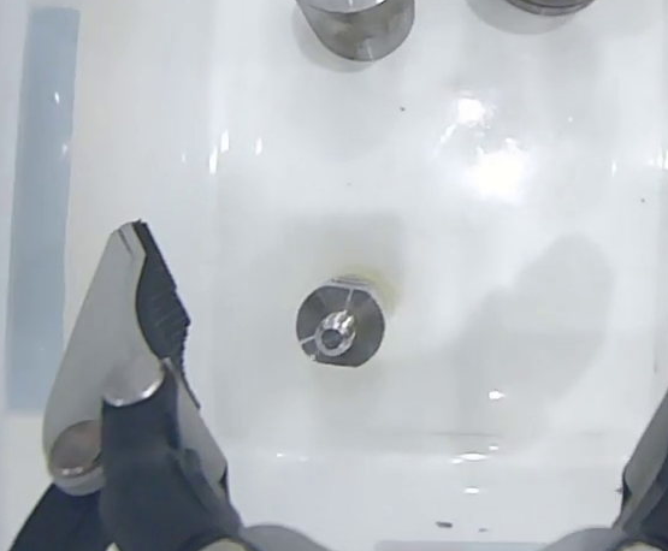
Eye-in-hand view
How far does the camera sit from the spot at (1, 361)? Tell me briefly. Close to 124 mm.
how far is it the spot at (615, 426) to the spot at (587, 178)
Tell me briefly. roughly 91 mm
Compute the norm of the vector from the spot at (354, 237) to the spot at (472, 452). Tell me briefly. It's about 89 mm.
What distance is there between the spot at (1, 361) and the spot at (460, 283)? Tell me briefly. I get 133 mm.
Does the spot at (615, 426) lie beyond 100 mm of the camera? Yes.
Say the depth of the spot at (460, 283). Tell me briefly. It's 205 mm away.
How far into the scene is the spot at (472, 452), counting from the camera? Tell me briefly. Around 212 mm.
